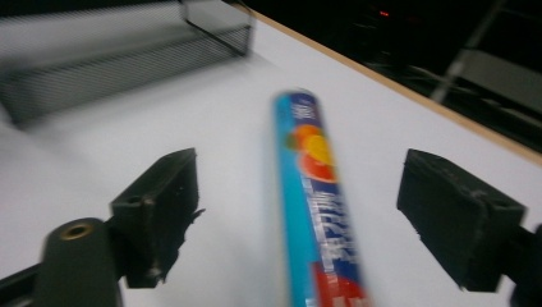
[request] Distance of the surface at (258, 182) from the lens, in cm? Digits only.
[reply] 27.2
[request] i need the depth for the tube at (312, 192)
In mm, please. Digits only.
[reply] 193
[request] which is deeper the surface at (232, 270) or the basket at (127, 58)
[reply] basket at (127, 58)
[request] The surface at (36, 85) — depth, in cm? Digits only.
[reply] 25.7
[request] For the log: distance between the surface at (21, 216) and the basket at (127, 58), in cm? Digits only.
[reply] 17.8
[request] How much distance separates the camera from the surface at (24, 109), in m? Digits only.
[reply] 0.266
